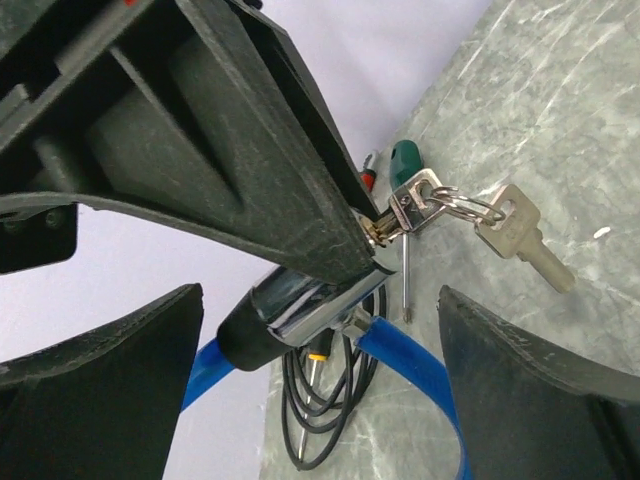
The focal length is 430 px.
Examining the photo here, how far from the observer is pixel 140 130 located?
120 mm

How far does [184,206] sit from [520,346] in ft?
0.303

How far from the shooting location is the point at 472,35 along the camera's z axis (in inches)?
14.71

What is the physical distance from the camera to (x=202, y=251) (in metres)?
0.633

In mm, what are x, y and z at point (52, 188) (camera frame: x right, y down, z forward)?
(-78, -15, 128)

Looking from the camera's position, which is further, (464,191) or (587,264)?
(464,191)

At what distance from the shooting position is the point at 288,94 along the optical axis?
141 millimetres

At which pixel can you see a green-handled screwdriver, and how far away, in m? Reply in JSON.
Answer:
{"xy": [405, 159], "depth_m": 0.362}

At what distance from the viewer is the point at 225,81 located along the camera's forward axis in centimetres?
11.0

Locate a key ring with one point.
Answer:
(456, 205)

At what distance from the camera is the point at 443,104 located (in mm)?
382

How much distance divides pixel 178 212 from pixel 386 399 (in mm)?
238

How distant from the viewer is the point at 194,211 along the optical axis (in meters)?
0.121

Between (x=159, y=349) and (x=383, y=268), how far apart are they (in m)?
0.063

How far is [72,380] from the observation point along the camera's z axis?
0.077 metres

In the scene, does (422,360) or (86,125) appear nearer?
(86,125)

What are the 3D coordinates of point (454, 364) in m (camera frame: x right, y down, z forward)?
(0.039, 0.036, 0.124)

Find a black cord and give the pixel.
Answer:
(320,410)

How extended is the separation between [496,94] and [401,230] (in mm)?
236

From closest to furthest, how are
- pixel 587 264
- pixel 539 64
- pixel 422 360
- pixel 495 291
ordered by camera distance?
pixel 422 360, pixel 587 264, pixel 495 291, pixel 539 64
